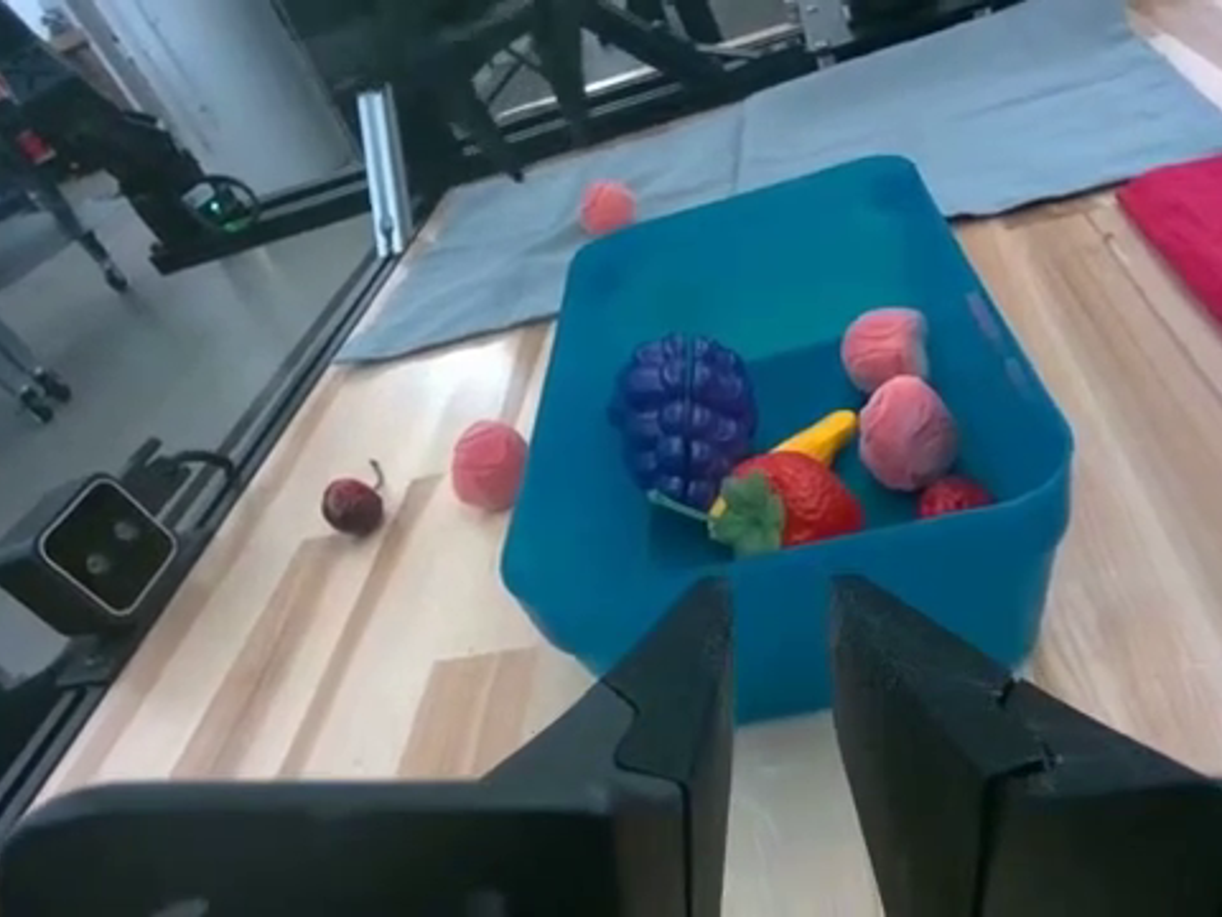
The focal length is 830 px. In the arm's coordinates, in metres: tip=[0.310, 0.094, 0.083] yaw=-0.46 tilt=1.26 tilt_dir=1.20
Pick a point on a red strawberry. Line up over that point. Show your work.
Red strawberry: pixel (790, 500)
Going straight down, the gripper lands: below the image
Offset right in the image: about -0.004 m
Offset up in the image: about 0.093 m
Image right, in the arm's axes = (cos(yaw), sin(yaw)) = (cos(-0.46), sin(-0.46)) = (0.896, -0.444)
Image up, in the arm's axes = (-sin(yaw), cos(yaw)) = (0.444, 0.896)
Move = offset right * image right + offset up * image up = -0.004 * (0.896, -0.444) + 0.093 * (0.444, 0.896) = (0.038, 0.085) m
Target = tip + move = (0.310, 0.094) + (0.038, 0.085) = (0.348, 0.179) m
Length of the move = sqrt(0.038^2 + 0.085^2) = 0.093 m
Lined up before moving (within 0.02 m)? 0.093 >= 0.02, so no
